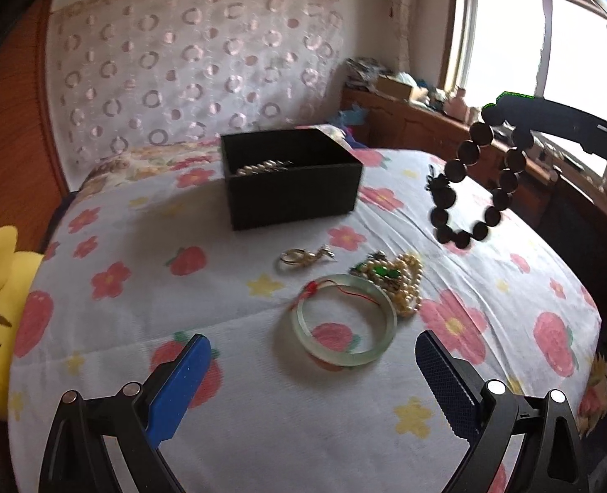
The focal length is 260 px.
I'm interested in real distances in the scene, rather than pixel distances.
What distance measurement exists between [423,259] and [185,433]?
0.23 m

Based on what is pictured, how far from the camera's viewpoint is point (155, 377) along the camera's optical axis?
0.229 ft

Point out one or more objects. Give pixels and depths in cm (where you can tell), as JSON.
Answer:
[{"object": "cluttered wooden sideboard", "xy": [418, 118], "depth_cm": 138.8}, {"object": "black box", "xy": [294, 205], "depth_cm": 23.4}, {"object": "pale green jade bangle", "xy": [373, 354]}, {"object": "green pendant", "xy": [395, 274], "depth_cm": 19.4}]

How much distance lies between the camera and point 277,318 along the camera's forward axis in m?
0.17

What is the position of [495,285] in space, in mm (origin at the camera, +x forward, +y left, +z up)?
(197, -189, -35)

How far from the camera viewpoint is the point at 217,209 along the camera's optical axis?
26.0 centimetres

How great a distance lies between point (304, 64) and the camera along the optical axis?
66.70 inches

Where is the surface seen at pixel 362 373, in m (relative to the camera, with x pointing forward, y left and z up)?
(0.137, -0.035, -0.076)

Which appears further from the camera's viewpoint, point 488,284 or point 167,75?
point 167,75

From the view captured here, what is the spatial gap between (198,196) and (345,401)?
0.854 feet

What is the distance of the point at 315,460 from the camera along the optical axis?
9.7 centimetres

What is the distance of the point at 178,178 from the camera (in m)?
0.32

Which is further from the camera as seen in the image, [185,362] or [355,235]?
[355,235]

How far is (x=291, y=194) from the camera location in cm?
22.5

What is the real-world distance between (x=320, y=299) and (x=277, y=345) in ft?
0.15

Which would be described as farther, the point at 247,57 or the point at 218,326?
the point at 247,57

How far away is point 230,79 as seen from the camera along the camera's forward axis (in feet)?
5.22

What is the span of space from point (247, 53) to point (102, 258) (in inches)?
77.95
